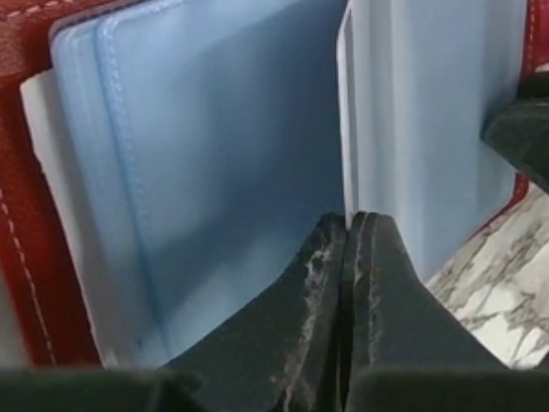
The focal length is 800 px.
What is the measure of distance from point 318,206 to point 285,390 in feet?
0.358

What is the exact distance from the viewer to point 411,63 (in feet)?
0.593

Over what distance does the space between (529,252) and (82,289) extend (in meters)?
0.177

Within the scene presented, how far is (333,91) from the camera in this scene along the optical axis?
17.0cm

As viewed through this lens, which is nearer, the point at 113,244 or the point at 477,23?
the point at 113,244

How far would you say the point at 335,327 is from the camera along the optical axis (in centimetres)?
9.6

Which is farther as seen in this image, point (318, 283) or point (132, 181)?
point (132, 181)

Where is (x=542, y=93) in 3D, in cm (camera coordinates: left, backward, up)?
(-7.5, -21.5, 3.1)

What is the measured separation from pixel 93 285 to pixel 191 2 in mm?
50

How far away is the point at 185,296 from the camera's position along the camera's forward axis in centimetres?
15.7

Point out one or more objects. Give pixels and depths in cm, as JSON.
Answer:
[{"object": "white card", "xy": [350, 95], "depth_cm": 16.8}]

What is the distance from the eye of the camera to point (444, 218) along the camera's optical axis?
210mm

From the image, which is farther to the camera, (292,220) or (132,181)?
(292,220)

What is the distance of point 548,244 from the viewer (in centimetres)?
28.0

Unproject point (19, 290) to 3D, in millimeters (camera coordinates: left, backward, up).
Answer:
(40, -137, -13)

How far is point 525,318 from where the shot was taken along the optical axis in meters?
0.286

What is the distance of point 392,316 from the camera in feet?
0.305

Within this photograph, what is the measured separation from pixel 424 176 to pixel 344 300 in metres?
0.101
